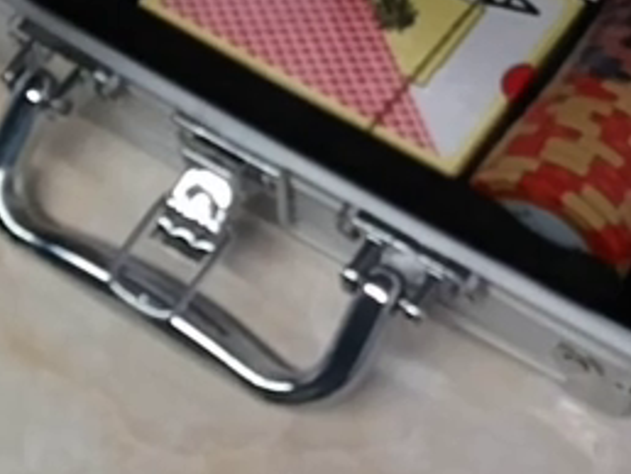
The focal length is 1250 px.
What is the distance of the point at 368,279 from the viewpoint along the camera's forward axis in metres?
0.257

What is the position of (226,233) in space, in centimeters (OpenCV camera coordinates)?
(-1.9, -0.1, 27.3)

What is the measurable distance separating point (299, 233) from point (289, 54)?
0.138 feet

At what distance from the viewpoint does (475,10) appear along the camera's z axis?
296mm

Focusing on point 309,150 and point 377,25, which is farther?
point 377,25

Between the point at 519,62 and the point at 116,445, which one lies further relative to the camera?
the point at 519,62

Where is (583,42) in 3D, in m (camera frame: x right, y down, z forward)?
(0.061, -0.045, 0.279)

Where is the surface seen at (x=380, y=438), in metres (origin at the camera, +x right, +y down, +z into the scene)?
(0.014, 0.043, 0.268)

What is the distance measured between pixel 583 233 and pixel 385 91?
0.061 m

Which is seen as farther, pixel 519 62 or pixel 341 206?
pixel 519 62

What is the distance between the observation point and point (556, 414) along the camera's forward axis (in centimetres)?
27.0

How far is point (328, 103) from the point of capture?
28.3cm

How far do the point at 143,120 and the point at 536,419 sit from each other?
11.3 centimetres

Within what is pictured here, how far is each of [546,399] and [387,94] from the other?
78 mm

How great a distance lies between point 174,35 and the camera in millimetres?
287

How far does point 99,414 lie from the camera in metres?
0.271

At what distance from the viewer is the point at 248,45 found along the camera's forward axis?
0.958 feet

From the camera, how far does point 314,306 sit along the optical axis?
0.926 feet

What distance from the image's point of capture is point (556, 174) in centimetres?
25.0

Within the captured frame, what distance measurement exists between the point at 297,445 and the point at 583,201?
80 millimetres

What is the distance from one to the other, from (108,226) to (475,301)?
0.091 m
